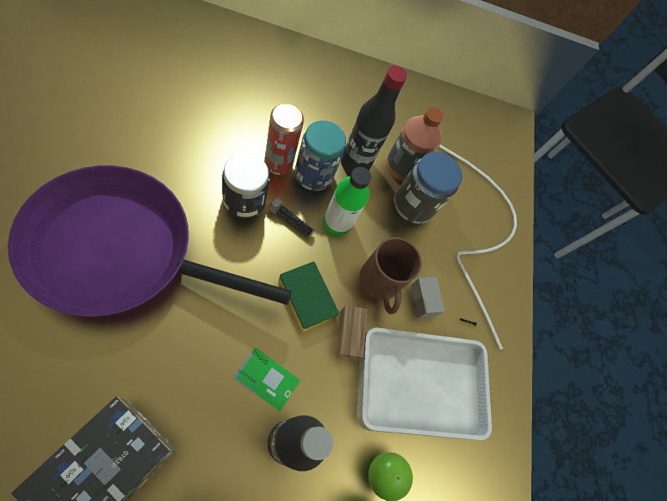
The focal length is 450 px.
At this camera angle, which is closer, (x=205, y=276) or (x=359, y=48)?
(x=205, y=276)

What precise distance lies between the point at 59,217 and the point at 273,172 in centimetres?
34.5

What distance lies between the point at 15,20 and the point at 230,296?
25.48 inches

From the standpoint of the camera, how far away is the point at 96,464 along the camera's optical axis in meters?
0.520

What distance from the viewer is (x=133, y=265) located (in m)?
0.691

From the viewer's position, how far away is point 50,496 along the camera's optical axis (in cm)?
50.0

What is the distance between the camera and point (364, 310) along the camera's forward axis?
71.0 centimetres

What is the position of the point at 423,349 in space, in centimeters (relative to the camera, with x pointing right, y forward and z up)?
(14.8, 74.1, -16.3)

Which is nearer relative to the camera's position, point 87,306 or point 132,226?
point 87,306

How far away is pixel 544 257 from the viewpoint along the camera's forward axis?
1960mm

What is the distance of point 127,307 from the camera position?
628 mm

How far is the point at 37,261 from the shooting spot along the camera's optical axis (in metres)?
0.656

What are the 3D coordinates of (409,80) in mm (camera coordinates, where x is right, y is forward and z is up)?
(164, 971, 366)

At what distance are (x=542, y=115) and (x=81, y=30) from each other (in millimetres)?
2135

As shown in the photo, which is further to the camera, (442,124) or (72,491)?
(442,124)

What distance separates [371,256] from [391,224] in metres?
0.132

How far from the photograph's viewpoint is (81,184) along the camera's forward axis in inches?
27.53
